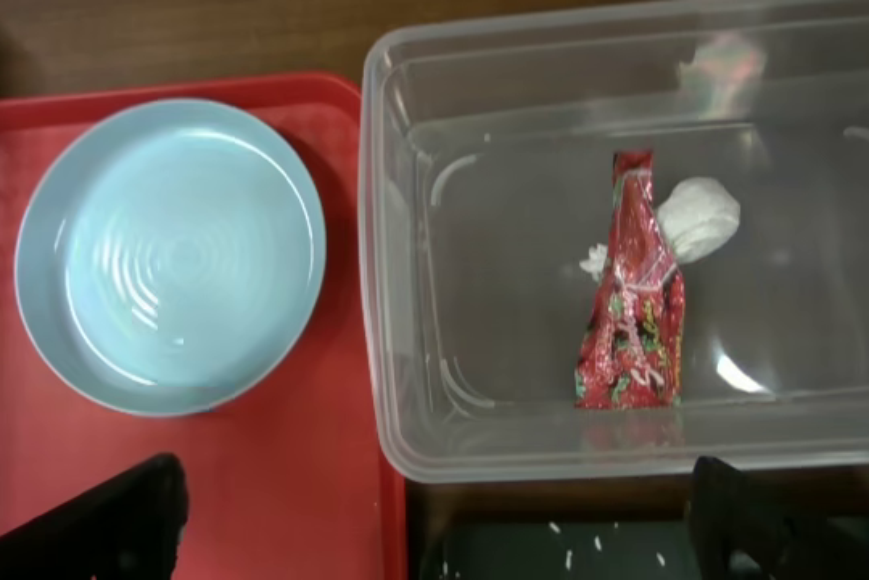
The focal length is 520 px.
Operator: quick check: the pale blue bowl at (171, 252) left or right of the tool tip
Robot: left
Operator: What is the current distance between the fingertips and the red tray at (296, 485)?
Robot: 8.9 inches
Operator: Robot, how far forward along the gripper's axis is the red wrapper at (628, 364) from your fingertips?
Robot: 6.3 inches
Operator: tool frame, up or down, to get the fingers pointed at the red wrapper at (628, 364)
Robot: down
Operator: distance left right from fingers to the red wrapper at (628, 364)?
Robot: right by 3.9 inches
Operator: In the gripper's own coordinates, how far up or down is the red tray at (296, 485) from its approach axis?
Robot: down by 6.0 inches
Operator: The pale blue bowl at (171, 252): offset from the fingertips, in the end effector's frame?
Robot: left by 6.4 inches; down by 1.6 inches; forward by 8.8 inches
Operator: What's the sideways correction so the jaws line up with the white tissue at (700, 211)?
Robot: right by 5.3 inches
